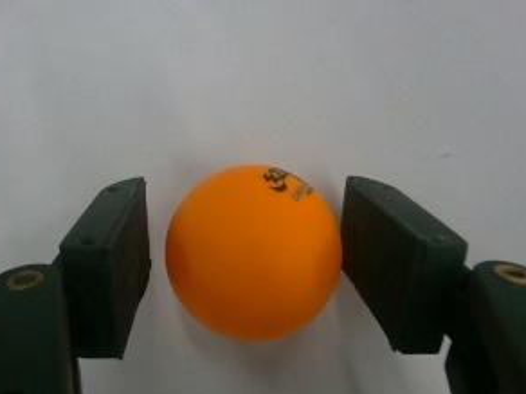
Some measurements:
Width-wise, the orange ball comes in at 4 cm.
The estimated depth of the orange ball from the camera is 8 cm.
